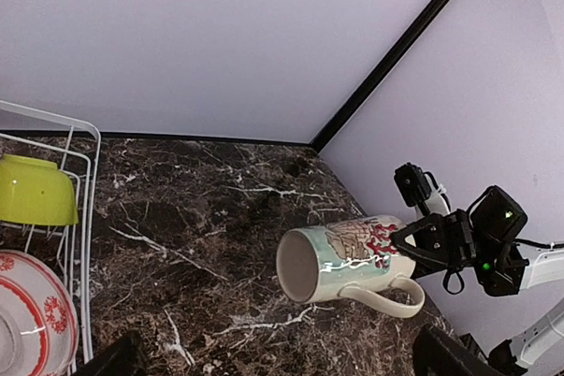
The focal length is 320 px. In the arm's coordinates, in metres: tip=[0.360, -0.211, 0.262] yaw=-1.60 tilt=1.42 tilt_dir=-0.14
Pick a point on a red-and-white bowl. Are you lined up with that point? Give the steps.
Red-and-white bowl: at (29, 311)
Where the gripper would land, going straight down: below the picture
Error right in the picture ≈ -0.101 m
Error up in the picture ≈ 0.033 m
Picture right, in the arm's axes = (cos(yaw), sin(yaw)) = (cos(-1.60), sin(-1.60)) = (-0.029, -1.000)
Picture up, in the arm's axes = (-sin(yaw), cos(yaw)) = (1.000, -0.029)
Move = error right × picture right + error up × picture up = -0.101 × (-0.029, -1.000) + 0.033 × (1.000, -0.029) = (0.036, 0.100) m
Goal = tip + move = (0.360, -0.211) + (0.036, 0.100) = (0.396, -0.111) m
Length of the move = √(0.036² + 0.100²) = 0.106 m
Lined up (within 0.02 m)? 0.106 ≥ 0.02, so no
